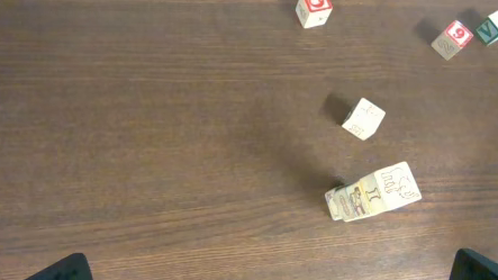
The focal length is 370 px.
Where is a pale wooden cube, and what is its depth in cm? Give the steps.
Position in the image: (364, 119)
Endpoints: (354, 134), (374, 104)
Apparent size = √((374 − 354)² + (134 − 104)²) = 36 px
Real size ≈ 3.9 cm
Distance = focal length × real size ÷ apparent size = 370 × 3.9 ÷ 36 = 40.1 cm
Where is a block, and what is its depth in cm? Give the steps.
Position in the image: (314, 7)
Endpoints: (296, 12), (331, 4)
Apparent size = √((331 − 296)² + (12 − 4)²) = 36 px
Real size ≈ 4.3 cm
Distance = focal length × real size ÷ apparent size = 370 × 4.3 ÷ 36 = 44.2 cm
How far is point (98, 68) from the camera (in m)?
0.39
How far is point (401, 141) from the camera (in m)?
0.43
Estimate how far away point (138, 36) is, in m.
0.41
